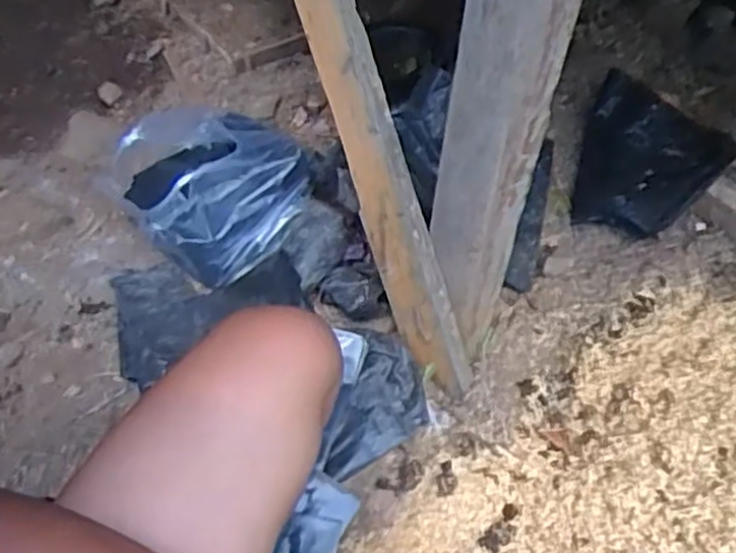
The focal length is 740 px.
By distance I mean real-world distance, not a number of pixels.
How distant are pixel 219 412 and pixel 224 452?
1.19 inches

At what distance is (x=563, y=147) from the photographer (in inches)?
44.58

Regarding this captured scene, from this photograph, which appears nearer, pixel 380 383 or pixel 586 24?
pixel 380 383

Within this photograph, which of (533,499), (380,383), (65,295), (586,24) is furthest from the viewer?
(586,24)

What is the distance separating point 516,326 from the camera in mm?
958

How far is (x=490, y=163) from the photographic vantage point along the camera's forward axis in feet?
2.393

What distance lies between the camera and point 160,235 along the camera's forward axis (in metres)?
0.978

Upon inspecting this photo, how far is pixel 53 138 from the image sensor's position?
1.181 metres

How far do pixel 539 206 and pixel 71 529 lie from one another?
0.808m

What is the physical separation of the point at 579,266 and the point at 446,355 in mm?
263

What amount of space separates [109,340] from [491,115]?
58.7 centimetres

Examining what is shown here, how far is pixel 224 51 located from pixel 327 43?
552mm

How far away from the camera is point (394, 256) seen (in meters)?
0.901

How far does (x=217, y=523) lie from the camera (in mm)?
523

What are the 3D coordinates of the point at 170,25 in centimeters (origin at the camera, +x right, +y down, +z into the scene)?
(-36.9, -46.8, 137.3)

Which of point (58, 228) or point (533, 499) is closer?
point (533, 499)

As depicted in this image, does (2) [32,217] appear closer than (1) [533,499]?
No

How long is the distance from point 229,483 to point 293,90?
865 mm

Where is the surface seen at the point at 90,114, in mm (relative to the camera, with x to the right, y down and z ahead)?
(-456, -267, 1211)

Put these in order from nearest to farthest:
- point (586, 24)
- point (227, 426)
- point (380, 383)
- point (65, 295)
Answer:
1. point (227, 426)
2. point (380, 383)
3. point (65, 295)
4. point (586, 24)

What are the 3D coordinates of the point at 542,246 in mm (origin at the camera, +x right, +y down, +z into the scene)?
(254, -44, 1070)

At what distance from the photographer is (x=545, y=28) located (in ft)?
2.005

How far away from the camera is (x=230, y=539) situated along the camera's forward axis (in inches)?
20.59
